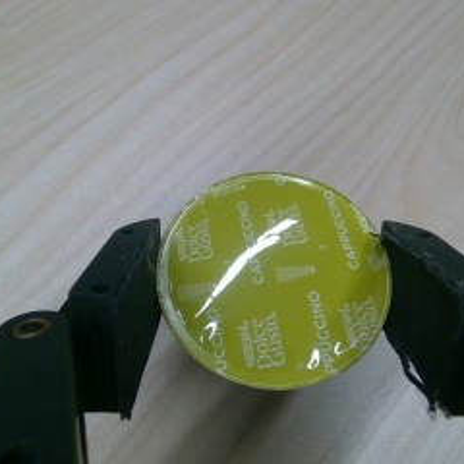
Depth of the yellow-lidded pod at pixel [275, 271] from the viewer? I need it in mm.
84 mm
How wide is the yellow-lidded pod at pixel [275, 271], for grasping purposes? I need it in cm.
4.7 cm
